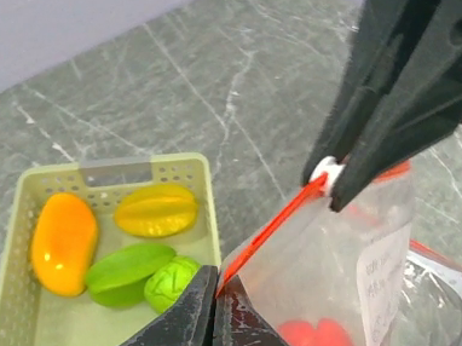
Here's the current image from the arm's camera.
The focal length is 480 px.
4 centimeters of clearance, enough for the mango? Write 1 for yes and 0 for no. 0
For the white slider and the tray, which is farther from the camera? tray
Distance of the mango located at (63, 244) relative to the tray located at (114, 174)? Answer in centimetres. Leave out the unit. 9.8
